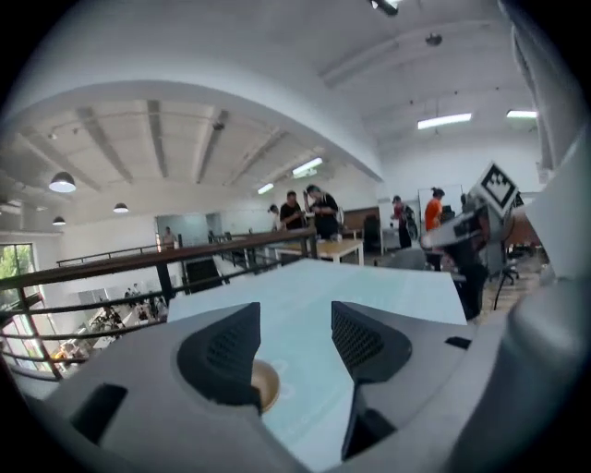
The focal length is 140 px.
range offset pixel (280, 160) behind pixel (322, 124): 3.03 meters
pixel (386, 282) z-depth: 0.57 meters
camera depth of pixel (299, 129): 1.35 meters
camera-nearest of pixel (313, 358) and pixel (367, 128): Pixel (313, 358)
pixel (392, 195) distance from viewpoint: 3.49 meters
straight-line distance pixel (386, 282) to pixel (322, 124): 1.89 meters
